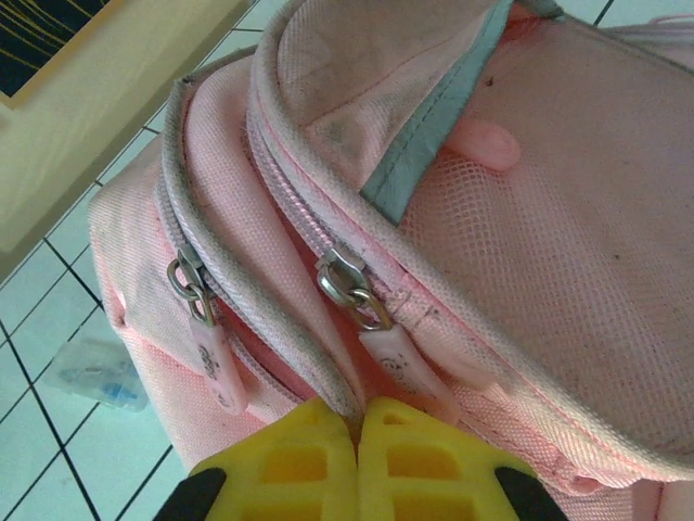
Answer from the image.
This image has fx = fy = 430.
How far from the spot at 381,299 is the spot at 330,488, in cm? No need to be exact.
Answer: 3 cm.
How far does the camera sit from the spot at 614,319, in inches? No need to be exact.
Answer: 4 in.
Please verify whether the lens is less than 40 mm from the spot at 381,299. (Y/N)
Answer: N.
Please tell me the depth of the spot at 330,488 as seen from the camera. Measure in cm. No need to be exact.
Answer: 6 cm.
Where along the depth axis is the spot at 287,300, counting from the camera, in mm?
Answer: 82 mm.
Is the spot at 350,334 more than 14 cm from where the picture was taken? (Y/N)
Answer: N.
